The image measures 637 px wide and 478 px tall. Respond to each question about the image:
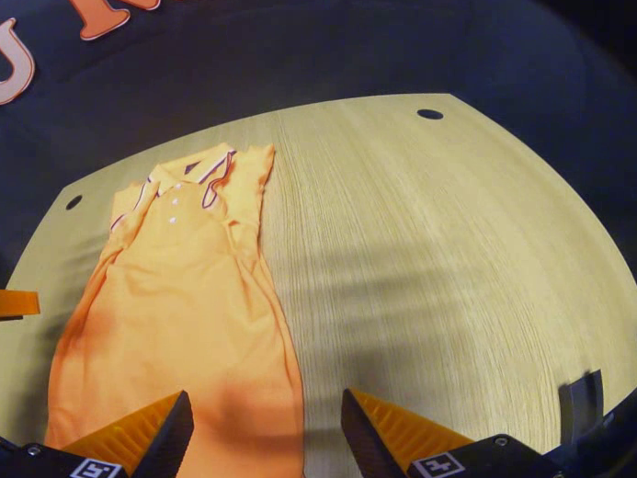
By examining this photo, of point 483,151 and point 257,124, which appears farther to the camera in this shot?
point 257,124

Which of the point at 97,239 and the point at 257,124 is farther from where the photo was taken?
the point at 257,124

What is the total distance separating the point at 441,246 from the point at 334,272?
0.117 meters

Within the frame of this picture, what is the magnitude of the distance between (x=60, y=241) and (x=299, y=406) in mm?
574

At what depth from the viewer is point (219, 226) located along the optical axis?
34.2 cm

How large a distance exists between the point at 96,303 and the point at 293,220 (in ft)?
0.889

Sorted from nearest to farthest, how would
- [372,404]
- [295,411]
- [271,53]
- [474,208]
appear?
1. [372,404]
2. [295,411]
3. [474,208]
4. [271,53]

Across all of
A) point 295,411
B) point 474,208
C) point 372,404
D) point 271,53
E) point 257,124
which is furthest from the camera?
point 257,124

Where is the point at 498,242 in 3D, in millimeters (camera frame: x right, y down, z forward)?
(199, -3, 281)

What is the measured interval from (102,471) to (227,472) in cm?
16.8

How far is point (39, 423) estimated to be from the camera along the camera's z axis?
0.162m

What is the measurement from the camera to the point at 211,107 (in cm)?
59.4

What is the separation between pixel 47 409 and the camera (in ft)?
0.587

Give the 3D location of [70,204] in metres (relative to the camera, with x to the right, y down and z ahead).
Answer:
(-0.596, -0.123, 0.535)

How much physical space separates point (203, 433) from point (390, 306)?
202 millimetres

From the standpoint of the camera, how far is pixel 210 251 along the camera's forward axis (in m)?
0.313

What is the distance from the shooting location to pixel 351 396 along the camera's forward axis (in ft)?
0.418

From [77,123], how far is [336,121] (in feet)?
2.003

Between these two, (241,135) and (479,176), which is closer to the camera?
(479,176)

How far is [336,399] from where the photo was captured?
0.199m

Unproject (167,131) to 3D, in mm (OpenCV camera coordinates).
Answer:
(-351, -315, 618)

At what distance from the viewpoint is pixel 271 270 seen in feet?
0.982

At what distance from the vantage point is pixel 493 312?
0.747 feet
